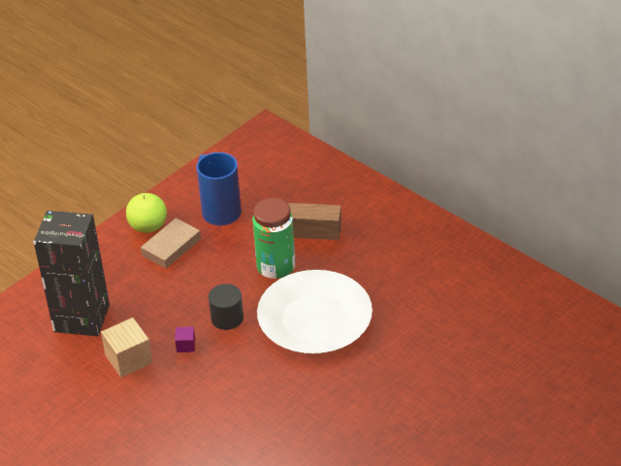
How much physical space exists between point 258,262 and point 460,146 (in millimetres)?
451

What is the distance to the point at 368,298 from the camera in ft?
7.851

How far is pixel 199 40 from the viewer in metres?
4.419

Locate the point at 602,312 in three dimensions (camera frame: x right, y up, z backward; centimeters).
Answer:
(46.0, -12.5, -238.1)

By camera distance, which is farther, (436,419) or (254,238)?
(254,238)

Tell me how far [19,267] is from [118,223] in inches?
49.18

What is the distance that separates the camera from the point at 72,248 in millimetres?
2251

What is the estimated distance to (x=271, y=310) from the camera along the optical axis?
94.22 inches

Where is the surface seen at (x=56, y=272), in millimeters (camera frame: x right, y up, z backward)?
(-386, -60, -2293)

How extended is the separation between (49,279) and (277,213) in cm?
37.0

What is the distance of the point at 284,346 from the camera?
7.630ft

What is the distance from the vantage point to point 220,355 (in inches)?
92.24

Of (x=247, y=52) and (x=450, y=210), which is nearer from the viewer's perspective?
(x=450, y=210)

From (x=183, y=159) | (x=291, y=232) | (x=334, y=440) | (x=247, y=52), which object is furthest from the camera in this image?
(x=247, y=52)

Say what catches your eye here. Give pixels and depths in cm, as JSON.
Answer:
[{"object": "cube", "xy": [184, 339], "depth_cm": 233.2}, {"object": "box", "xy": [72, 273], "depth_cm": 228.9}]

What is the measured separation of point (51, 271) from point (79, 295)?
0.197 feet

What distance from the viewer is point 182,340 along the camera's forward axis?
2.331m

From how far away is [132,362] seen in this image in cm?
231.0
